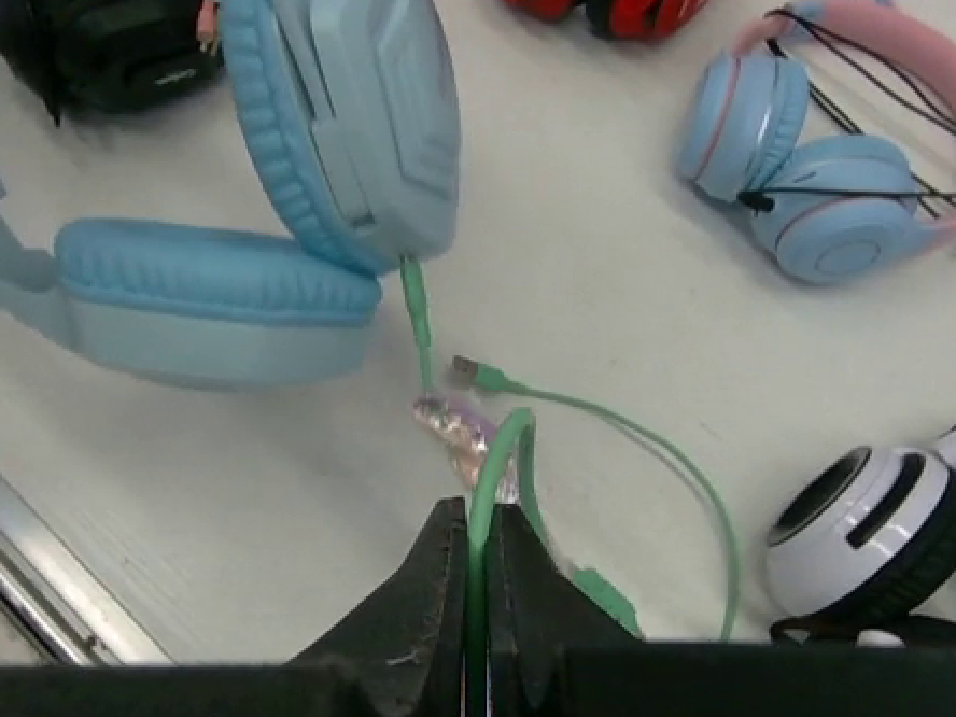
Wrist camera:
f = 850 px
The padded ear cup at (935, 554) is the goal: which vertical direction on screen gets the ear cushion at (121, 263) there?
down

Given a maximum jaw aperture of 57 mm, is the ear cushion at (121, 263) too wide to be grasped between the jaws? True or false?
false

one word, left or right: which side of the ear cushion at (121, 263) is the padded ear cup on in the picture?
right

